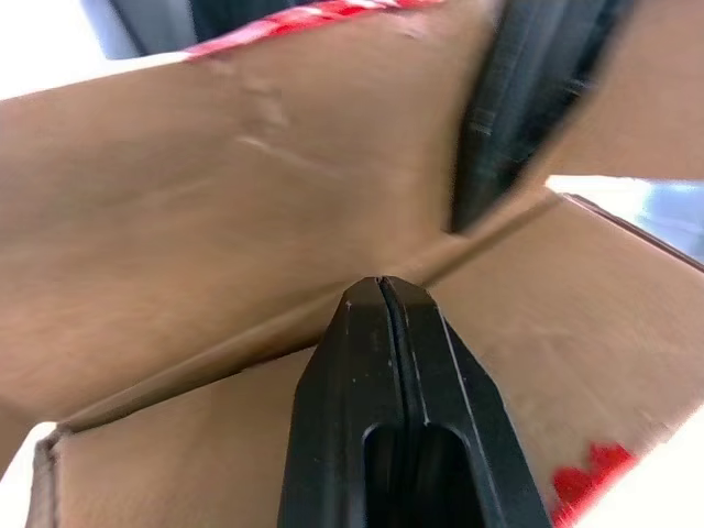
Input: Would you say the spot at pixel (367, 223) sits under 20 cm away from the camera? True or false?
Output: true
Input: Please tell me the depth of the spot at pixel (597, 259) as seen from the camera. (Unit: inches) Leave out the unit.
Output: 4.2
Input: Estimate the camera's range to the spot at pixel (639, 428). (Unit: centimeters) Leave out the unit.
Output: 7.7
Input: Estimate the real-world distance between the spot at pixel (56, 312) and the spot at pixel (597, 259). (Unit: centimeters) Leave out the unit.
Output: 11.6
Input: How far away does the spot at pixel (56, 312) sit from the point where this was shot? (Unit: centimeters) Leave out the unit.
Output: 6.7
